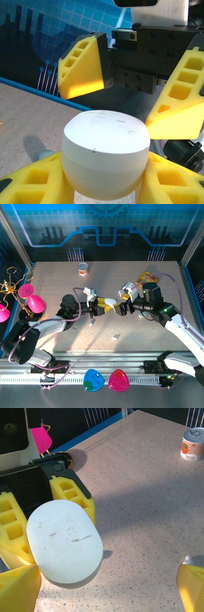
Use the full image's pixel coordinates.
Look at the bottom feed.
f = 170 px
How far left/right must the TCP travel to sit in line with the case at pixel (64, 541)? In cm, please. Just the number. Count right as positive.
-2.6
